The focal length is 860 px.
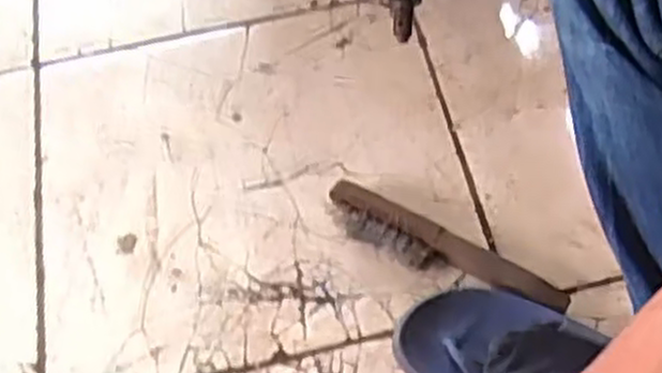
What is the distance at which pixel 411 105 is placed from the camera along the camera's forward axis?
0.873 meters

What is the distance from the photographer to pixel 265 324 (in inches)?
29.80

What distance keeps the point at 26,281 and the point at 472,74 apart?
0.478m

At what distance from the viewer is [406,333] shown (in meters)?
0.703

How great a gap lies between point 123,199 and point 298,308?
8.27 inches

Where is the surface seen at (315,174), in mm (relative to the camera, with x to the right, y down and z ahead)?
(-13, -11, 841)

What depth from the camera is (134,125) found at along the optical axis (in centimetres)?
89.6

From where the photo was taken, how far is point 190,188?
33.44 inches

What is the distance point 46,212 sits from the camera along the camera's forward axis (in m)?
0.856

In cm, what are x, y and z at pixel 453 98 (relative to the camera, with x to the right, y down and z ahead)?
(12.7, -9.0, 87.6)

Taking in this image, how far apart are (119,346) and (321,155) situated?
0.258m

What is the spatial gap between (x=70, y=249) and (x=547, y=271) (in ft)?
1.444

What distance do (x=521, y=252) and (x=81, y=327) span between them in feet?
1.296

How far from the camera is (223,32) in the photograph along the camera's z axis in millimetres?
967

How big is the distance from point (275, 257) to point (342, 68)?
236 millimetres

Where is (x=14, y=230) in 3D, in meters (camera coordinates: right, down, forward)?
(-0.292, 0.044, 0.847)

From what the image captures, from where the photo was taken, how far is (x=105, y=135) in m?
0.892

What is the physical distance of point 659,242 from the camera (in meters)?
0.455
